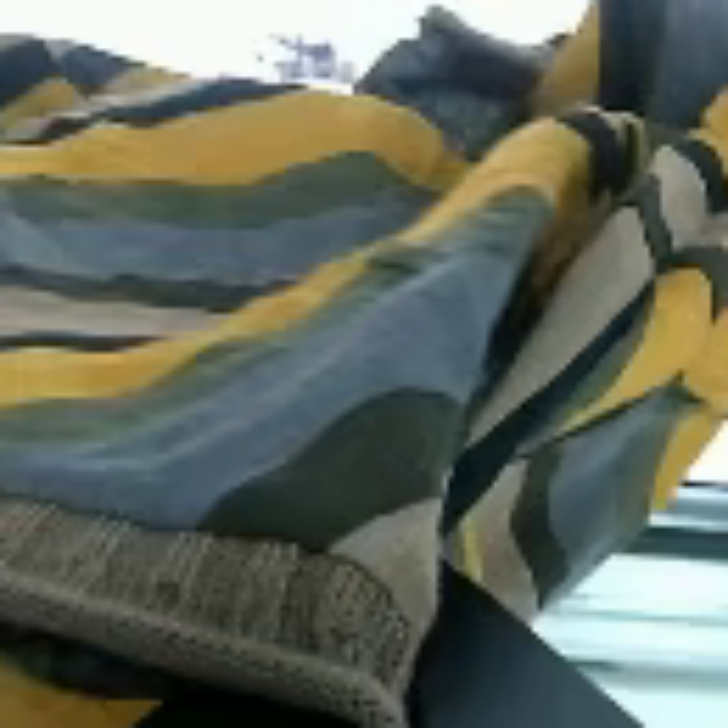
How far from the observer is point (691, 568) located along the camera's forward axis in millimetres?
421

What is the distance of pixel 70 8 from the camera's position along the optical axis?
15.69 inches

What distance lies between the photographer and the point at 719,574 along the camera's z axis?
421 millimetres

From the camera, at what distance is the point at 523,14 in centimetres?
39.5

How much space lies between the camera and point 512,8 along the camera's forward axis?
39.5 centimetres

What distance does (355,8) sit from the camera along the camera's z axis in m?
0.398

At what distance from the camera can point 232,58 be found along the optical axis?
399 millimetres

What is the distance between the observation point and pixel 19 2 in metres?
0.398
